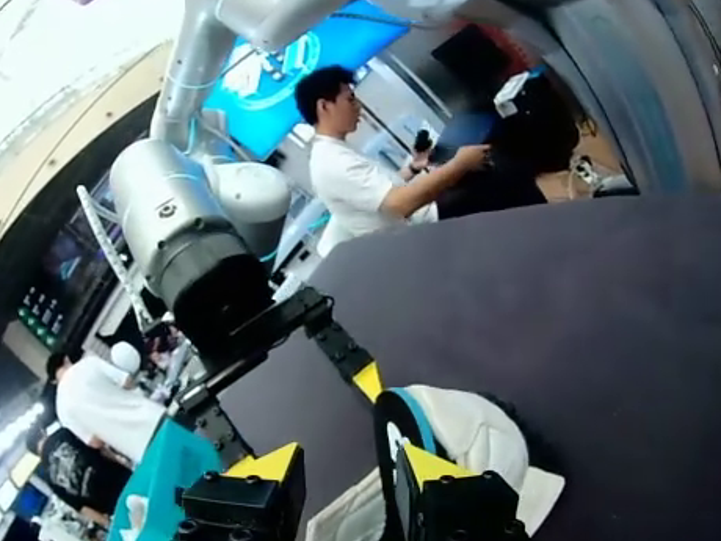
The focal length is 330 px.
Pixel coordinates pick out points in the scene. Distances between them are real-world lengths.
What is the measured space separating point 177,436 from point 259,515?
2.170 feet

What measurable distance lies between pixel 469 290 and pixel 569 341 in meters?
0.167

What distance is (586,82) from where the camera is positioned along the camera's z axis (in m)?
0.460

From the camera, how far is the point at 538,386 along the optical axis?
22.9 centimetres

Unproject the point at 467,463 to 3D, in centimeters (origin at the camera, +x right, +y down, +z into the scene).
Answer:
(5.3, 9.1, 13.4)

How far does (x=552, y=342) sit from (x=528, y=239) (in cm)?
16.1

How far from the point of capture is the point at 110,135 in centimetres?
451.2

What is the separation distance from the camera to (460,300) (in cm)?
39.5

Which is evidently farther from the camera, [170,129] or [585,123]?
[585,123]

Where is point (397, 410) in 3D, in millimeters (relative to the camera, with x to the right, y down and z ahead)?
(19, 69, 154)

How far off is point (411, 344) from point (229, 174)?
0.984 ft

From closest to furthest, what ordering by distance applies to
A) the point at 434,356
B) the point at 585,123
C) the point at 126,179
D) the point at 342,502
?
the point at 342,502 → the point at 126,179 → the point at 434,356 → the point at 585,123

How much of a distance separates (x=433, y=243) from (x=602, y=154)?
180.7 cm

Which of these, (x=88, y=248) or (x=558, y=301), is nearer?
(x=558, y=301)

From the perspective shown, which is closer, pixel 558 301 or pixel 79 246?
pixel 558 301

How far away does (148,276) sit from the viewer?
0.765 ft

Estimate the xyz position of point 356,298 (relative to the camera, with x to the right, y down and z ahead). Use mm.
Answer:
(-8, 54, 637)

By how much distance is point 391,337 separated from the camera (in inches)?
17.63

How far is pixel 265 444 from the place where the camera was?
1.603ft

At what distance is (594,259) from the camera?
0.268 m

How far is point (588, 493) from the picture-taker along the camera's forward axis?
0.136m

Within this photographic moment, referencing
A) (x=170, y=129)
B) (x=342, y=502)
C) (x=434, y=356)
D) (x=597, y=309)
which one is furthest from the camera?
(x=170, y=129)

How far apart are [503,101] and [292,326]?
1.954m
